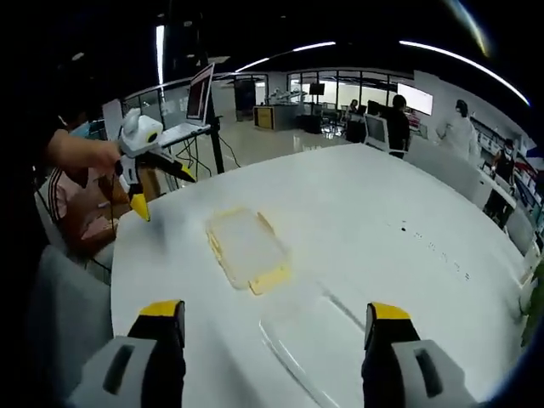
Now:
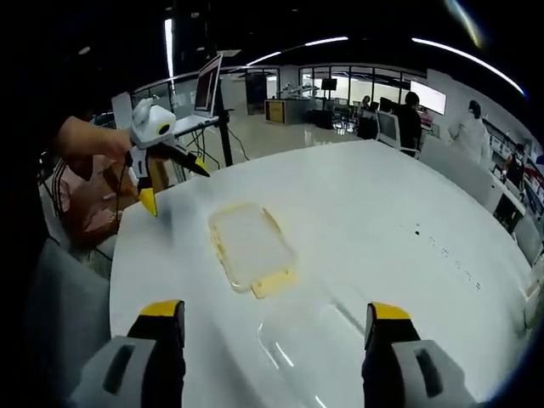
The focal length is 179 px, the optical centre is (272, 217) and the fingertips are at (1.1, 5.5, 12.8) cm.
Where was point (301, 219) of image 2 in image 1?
[293, 221]
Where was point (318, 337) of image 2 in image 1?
[315, 329]
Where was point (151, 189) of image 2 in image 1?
[143, 196]
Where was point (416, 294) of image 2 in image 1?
[407, 287]
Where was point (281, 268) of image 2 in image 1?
[276, 266]
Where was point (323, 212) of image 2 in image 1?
[314, 214]
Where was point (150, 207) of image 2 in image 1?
[142, 214]
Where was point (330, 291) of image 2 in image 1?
[323, 285]
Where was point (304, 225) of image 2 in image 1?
[297, 227]
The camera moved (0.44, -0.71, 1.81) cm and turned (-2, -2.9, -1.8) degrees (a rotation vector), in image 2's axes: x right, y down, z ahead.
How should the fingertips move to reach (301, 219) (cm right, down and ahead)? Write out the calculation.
Match in image 1: (293, 221)
Lens distortion: small
With the camera's turn undone = (293, 221) rotated by (2, 2.9, 1.8) degrees = (302, 216)
Disparity in y = 216 - 219 = -3 px, too small to triangulate
Depth: about 33.7 cm
Right of the camera = (x - centre x) * depth / focal length = (301 - 272) * 33.7 / 179 = 5.5 cm
Down from the camera = (y - centre y) * depth / focal length = (219 - 217) * 33.7 / 179 = 0.4 cm
From the fingertips = (right, down, depth) - fingertips = (5.5, 0.4, 33.7) - (1.1, 5.5, 12.8) = (4.4, -5.1, 20.9) cm
Between the fingers? no
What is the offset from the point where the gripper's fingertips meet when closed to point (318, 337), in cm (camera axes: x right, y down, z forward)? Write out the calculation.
Match in image 1: (315, 329)
Lens distortion: too large to triangulate
Depth: about 17.4 cm
Right of the camera: about 5.4 cm
Down from the camera: about 14.2 cm
From the fingertips = (right, down, depth) - fingertips = (5.4, 14.2, 17.4) - (1.1, 5.5, 12.8) = (4.3, 8.7, 4.6) cm
Between the fingers? no
